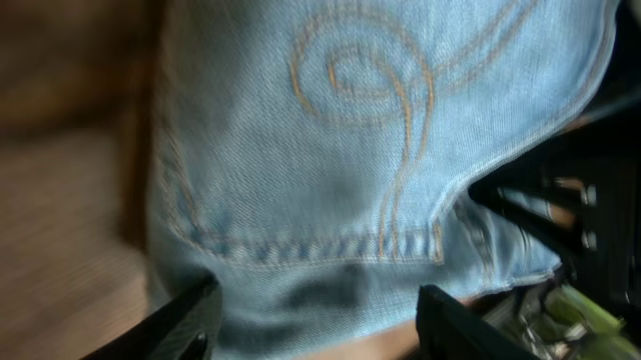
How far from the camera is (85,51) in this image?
0.289ft

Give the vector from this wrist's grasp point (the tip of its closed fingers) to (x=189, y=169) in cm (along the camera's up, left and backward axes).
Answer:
(3.7, 3.9, -0.4)

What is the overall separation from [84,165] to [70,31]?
1.58 inches

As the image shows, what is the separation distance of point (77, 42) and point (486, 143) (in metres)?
0.15

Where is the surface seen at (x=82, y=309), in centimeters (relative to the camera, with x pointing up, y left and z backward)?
(-5.2, 9.7, -13.0)

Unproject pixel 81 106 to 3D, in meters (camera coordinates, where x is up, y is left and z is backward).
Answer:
(0.022, 0.070, -0.094)

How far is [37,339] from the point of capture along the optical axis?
0.13 m

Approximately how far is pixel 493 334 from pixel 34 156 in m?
0.13

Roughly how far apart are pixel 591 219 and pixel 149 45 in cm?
17.0

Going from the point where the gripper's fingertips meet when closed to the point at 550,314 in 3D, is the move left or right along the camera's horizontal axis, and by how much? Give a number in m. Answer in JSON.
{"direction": "right", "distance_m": 0.265}

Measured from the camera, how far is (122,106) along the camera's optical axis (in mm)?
100

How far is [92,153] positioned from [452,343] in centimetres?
11.7

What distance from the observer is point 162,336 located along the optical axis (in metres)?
0.07

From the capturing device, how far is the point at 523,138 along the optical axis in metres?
0.15

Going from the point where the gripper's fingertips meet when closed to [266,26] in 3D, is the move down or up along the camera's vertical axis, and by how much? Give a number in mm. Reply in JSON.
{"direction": "up", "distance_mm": 77}

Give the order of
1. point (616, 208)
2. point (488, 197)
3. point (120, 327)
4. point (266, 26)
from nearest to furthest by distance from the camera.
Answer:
point (266, 26) < point (616, 208) < point (120, 327) < point (488, 197)

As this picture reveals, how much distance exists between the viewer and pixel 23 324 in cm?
12.2

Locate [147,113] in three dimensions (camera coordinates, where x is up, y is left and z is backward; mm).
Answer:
(22, 56, -104)

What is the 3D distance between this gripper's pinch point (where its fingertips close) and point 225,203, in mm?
41

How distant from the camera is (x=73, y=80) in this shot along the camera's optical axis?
0.296ft

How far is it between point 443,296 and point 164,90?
0.10m

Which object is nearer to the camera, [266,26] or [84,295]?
[266,26]

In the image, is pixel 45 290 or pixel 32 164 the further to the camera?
pixel 45 290

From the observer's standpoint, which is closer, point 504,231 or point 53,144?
point 53,144

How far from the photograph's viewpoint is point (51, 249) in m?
0.11

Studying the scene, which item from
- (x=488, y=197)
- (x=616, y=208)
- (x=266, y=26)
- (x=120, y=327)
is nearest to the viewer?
(x=266, y=26)

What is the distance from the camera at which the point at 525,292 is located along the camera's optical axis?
375mm
